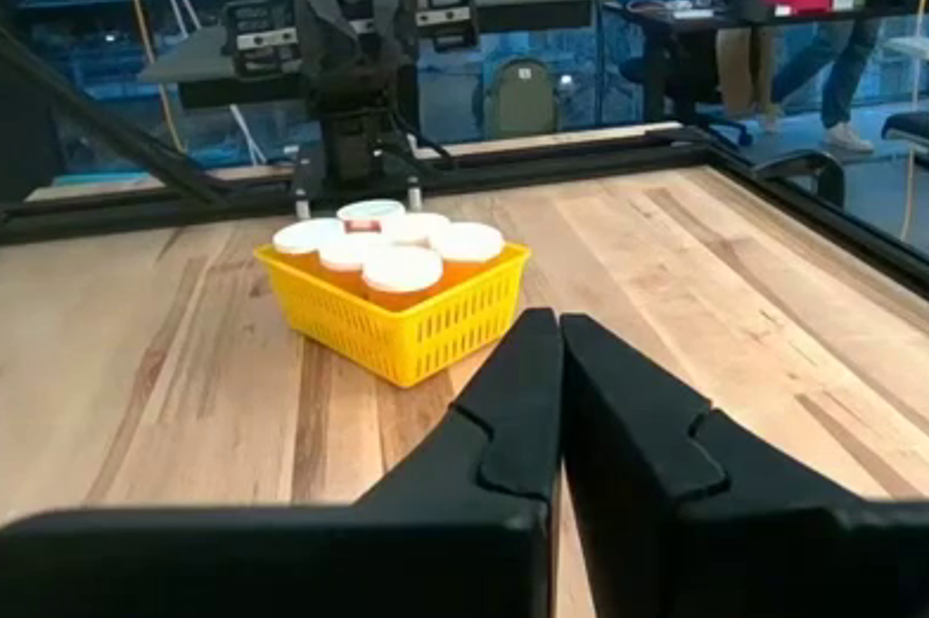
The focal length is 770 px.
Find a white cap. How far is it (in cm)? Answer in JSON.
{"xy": [404, 268], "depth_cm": 43.1}
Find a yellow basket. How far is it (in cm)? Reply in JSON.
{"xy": [404, 344], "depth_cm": 41.5}
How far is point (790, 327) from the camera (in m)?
0.478
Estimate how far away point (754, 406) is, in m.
0.404
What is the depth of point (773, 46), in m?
3.341
